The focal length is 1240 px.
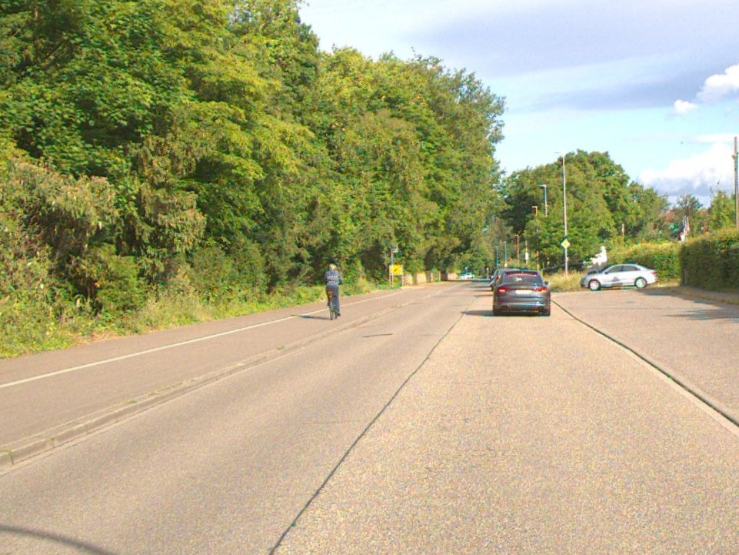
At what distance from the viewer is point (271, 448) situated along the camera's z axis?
11.0 meters

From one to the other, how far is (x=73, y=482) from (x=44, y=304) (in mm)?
19187

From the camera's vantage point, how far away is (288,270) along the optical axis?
56.0m

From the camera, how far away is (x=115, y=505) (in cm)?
848

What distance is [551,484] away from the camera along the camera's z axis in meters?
8.58

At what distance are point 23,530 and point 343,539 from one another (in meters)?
2.18

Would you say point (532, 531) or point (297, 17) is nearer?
point (532, 531)

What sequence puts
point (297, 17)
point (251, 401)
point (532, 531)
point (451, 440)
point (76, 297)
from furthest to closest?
point (297, 17) → point (76, 297) → point (251, 401) → point (451, 440) → point (532, 531)

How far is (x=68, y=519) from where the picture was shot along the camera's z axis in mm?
8117

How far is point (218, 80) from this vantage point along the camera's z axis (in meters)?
42.1

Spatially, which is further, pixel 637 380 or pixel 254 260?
pixel 254 260

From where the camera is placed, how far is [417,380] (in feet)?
55.4

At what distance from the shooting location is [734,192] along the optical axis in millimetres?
70855

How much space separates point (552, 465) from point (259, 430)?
3.74 metres

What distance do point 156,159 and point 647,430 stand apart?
23.1 m

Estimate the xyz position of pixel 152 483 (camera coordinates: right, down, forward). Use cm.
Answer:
(-160, 145, 946)

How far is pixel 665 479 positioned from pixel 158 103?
24720 mm

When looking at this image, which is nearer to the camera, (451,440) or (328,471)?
(328,471)

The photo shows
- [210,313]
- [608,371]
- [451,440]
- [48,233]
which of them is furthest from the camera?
[210,313]

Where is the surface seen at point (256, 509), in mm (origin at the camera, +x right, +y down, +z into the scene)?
(-704, 1389, 7959)

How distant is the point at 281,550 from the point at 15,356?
1721cm

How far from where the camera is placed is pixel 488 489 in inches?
333

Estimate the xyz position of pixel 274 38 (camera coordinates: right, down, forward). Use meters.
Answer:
(-4.71, -11.41, 62.82)
